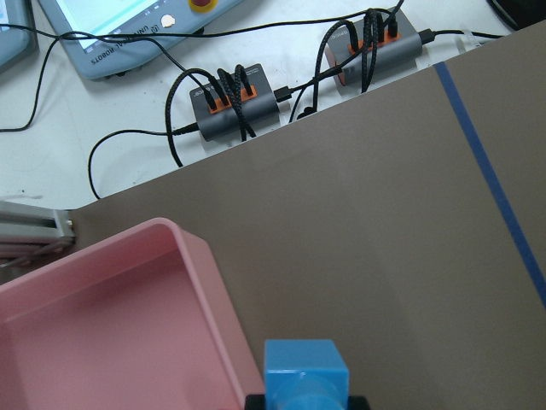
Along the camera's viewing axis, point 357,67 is 44 centimeters out.
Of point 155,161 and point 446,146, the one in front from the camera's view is point 446,146.
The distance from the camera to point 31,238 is 31 centimeters.
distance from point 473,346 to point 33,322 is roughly 39 centimeters
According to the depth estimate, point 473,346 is 33 centimeters from the camera.
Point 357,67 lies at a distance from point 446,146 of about 15 centimeters.
